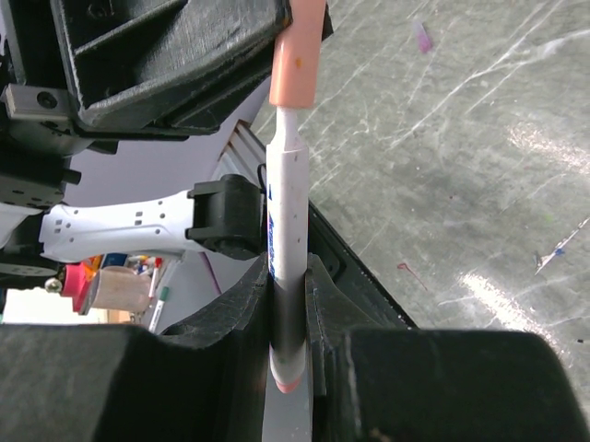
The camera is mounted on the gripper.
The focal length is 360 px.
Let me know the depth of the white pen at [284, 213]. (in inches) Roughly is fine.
The white pen at [284, 213] sits about 4 inches away.
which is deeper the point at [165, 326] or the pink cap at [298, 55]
The point at [165, 326] is further.
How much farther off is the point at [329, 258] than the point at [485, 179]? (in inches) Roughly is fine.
The point at [329, 258] is farther by 4 inches.
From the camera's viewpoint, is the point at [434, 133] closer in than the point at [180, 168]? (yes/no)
Yes.
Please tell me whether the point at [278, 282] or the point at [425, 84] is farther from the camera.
It would be the point at [425, 84].
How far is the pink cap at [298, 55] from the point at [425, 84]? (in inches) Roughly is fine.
roughly 14 inches
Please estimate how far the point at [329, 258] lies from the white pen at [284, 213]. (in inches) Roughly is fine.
About 13 inches.
